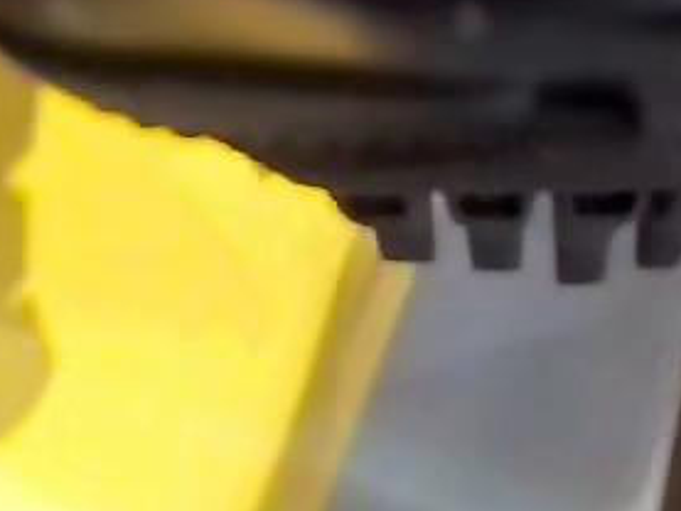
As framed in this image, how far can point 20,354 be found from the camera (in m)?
0.149

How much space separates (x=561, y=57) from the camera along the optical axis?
4.8 cm

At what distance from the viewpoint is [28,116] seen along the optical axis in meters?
0.132

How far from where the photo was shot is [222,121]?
62 millimetres

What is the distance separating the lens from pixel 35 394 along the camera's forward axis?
0.513 feet

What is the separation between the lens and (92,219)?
0.506 feet

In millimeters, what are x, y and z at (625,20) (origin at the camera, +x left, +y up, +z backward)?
(-17, 14, -44)

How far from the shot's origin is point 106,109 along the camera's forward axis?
0.065 metres

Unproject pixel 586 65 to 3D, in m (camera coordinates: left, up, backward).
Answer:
(-0.016, 0.013, -0.048)

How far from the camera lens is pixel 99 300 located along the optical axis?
16.6 cm

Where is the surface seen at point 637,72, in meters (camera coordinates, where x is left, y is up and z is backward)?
(-0.019, 0.012, -0.047)

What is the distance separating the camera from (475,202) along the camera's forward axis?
0.297ft

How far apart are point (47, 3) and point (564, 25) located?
1.25 inches
